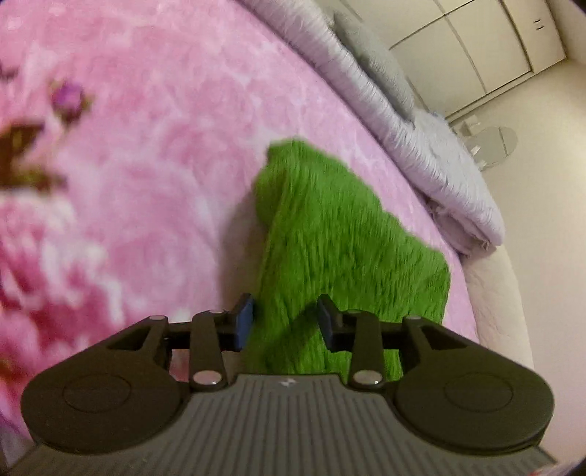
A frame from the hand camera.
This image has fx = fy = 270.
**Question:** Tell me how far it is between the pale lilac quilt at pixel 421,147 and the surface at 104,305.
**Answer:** 96.3 centimeters

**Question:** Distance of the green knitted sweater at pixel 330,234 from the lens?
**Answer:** 17.4 centimeters

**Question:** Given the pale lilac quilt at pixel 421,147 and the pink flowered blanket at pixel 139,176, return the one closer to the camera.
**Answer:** the pink flowered blanket

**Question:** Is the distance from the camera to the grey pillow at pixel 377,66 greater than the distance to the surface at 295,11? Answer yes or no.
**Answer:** yes

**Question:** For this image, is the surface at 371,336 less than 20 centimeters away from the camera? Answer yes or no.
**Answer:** yes

